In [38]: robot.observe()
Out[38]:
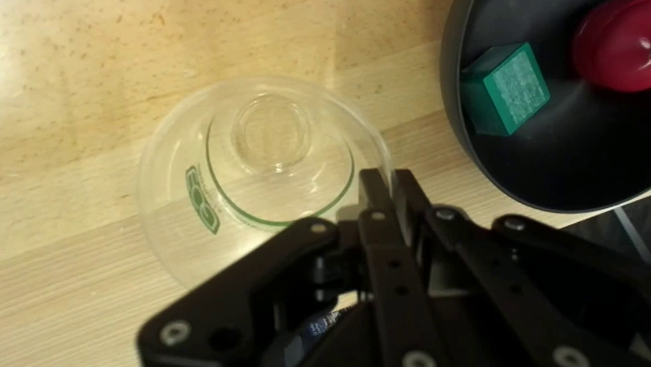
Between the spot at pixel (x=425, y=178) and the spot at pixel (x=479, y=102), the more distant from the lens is the spot at pixel (x=425, y=178).
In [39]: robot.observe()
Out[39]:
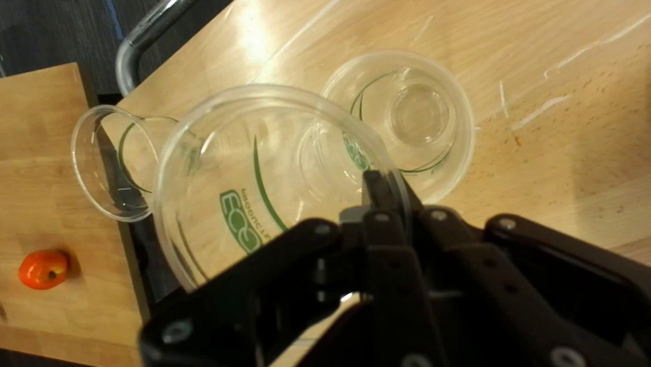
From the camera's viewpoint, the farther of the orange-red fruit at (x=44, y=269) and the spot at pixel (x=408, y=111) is the orange-red fruit at (x=44, y=269).
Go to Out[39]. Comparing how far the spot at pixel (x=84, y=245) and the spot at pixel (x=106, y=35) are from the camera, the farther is the spot at pixel (x=106, y=35).
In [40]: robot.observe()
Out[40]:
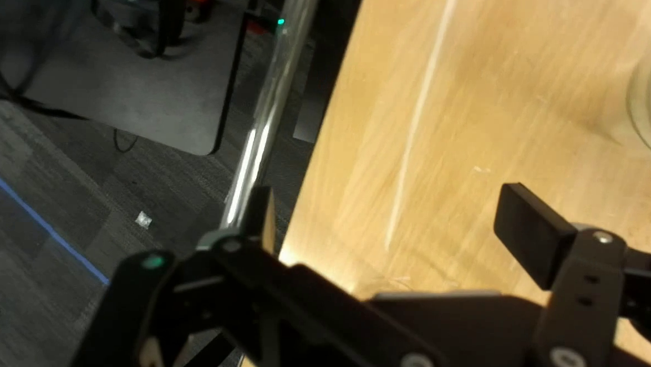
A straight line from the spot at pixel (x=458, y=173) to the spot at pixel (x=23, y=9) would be 56 cm long.
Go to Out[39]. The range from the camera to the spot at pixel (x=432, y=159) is 32 cm.
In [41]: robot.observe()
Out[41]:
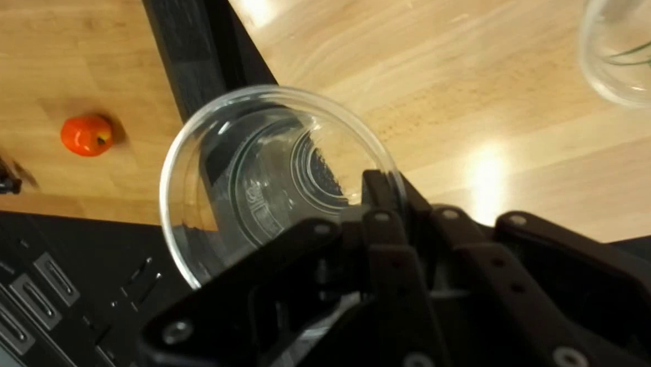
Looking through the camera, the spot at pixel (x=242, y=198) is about 22 cm away.
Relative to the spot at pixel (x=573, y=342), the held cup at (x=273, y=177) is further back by 15 cm.
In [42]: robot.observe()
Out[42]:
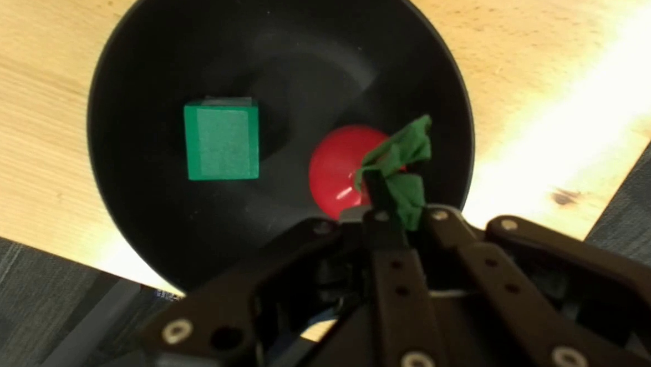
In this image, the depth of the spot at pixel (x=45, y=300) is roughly 141 cm.
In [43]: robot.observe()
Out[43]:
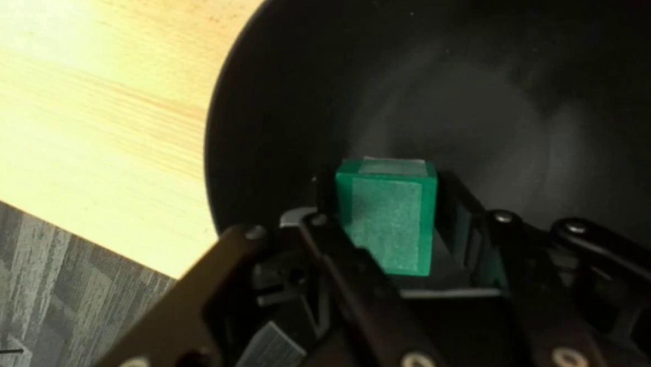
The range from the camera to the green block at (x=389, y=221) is 15 cm.
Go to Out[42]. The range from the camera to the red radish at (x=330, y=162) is 20 cm.
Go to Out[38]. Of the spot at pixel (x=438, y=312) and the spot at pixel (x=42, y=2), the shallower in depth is the spot at pixel (x=438, y=312).
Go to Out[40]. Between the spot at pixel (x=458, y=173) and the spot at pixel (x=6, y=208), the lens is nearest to the spot at pixel (x=458, y=173).
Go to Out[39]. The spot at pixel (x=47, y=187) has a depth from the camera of 77 cm.
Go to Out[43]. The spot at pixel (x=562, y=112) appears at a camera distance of 17 cm.
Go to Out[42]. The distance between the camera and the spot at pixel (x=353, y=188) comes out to 20 cm.
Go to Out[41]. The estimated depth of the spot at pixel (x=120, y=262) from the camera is 156 cm.
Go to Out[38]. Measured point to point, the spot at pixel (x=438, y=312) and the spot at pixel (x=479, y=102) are 18 cm apart.
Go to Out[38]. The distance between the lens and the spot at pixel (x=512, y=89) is 23 cm.
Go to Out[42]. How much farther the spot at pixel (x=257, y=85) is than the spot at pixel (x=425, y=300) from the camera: 15 cm.
